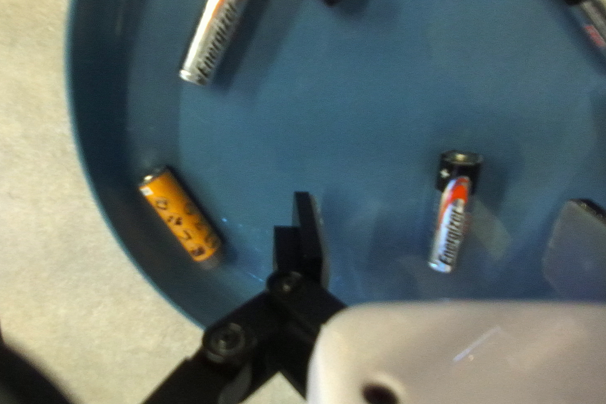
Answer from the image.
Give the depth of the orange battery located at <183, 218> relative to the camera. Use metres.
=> 0.175 m.
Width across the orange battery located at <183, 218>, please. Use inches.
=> Probably around 0.6 in.
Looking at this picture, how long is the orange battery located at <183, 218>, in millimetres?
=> Around 44 mm, longest side.
